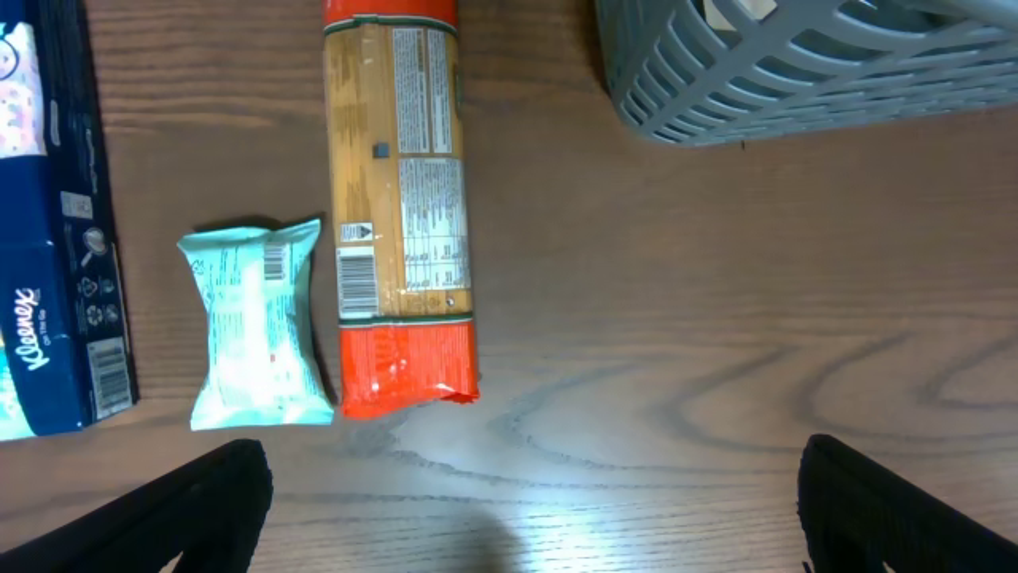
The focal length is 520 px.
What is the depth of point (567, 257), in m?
0.352
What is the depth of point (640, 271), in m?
0.355
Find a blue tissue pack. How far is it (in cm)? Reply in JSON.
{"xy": [46, 239], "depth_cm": 28.0}
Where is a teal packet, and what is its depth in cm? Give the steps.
Position in the image: (260, 325)
Endpoints: (249, 226), (262, 426)
Size in pixels = √((262 − 249)² + (426 − 226)²) = 200 px
True size ≈ 12.5 cm
Distance from the camera = focal length × true size ÷ size in pixels = 520 × 12.5 ÷ 200 = 32.5 cm
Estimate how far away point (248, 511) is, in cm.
9.1
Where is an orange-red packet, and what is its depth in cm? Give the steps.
Position in the image: (398, 207)
Endpoints: (332, 209), (464, 202)
Size in pixels = √((464 − 332)² + (209 − 202)²) = 132 px
True size ≈ 8.1 cm
Distance from the camera = focal length × true size ÷ size in pixels = 520 × 8.1 ÷ 132 = 31.9 cm
